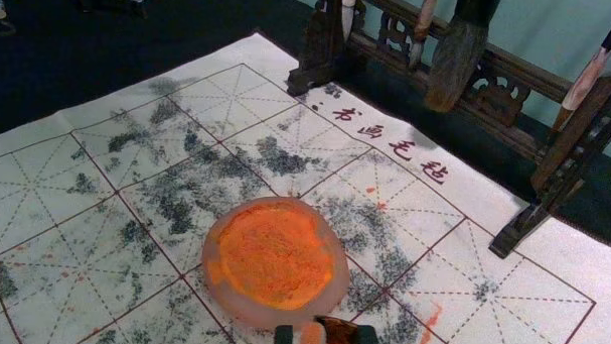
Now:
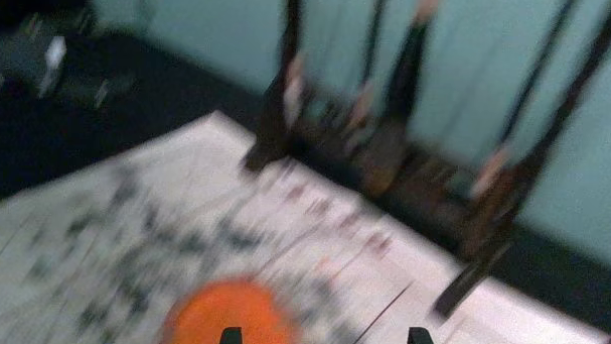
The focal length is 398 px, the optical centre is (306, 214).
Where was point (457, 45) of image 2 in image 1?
out of view
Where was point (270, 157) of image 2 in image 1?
[317, 77]
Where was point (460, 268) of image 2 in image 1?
[525, 203]
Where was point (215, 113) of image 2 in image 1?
[258, 30]
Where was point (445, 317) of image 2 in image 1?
[505, 252]
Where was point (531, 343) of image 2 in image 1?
[601, 286]
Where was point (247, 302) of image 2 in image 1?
[291, 224]
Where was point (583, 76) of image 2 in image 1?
out of view
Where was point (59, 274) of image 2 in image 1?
[101, 189]
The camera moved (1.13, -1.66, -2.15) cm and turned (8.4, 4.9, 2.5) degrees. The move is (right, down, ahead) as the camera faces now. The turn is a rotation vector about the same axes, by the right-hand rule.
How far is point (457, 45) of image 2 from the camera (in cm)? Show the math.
Match in image 1: out of view, so can't triangulate
Estimated depth ≈ 38.5 cm
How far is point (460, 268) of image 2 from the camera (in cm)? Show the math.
Match in image 1: (525, 203)
Lens distortion: small
Without the rotation = (525, 203) rotated by (-8.4, -4.9, -2.5) degrees = (484, 252)
Disparity in x = 484 − 460 = 24 px
Pixels from centre = 484 − 306 = 178 px
Depth = (focal length × move right − pixels from centre × move ahead) ÷ disparity = (398 × 1.13 − 178 × (-2.15)) ÷ 24 = (449.74 − (-382.7)) ÷ 24 = 832.44 ÷ 24 = 34.7 cm
